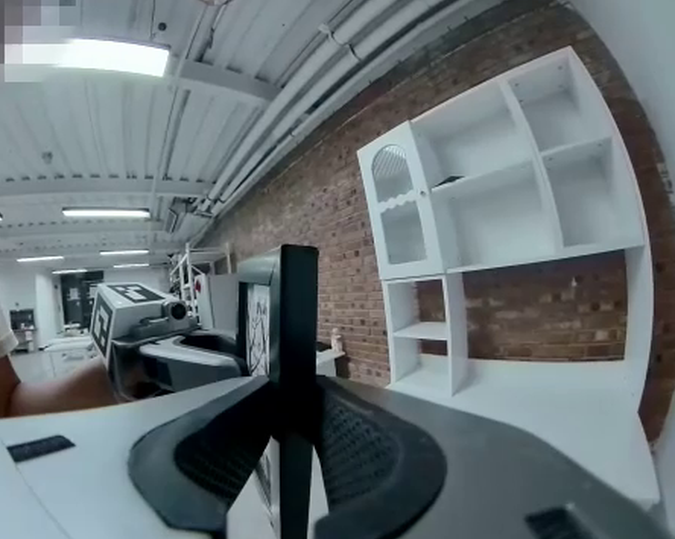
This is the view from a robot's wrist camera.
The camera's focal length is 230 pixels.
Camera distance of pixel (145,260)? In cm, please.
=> Roughly 375.4 cm.
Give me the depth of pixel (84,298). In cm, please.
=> Close to 292.4 cm.
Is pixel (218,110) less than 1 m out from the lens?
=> no
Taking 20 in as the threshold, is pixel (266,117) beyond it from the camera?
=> yes
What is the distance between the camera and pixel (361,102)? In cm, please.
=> Maybe 144.2 cm.
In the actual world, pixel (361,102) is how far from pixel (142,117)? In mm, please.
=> Approximately 1918 mm.
